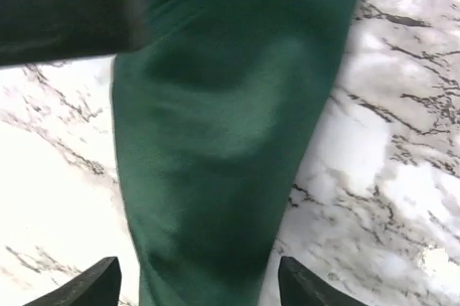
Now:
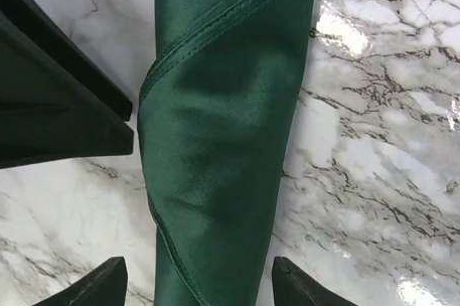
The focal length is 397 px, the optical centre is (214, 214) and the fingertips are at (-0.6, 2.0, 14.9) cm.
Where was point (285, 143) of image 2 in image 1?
[302, 160]
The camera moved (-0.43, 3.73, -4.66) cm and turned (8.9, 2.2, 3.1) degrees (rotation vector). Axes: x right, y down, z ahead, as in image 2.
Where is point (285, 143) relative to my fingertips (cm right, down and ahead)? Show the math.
Same point in image 1: (302, 160)
Lens distortion: small
Corrected for the turn = (302, 160) rotated by (-8.9, -2.2, -3.1) degrees = (284, 218)
Disparity in y = 218 - 143 = 75 px
Pixels from centre = 218 - 214 = 4 px
Depth = (focal length × move down - pixels from centre × move ahead) / disparity = (397 × 3.73 - 4 × (-4.66)) / 75 = (1480.81 - (-18.64)) / 75 = 1499.45 / 75 = 20.0 cm
Right of the camera = (x - centre x) × depth / focal length = (285 - 214) × 20.0 / 397 = 3.6 cm
Down from the camera = (y - centre y) × depth / focal length = (143 - 214) × 20.0 / 397 = -3.6 cm
From the fingertips = (right, down, depth) - fingertips = (3.6, -3.6, 20.0) - (-0.6, 2.0, 14.9) = (4.2, -5.6, 5.1) cm
Between the fingers? no
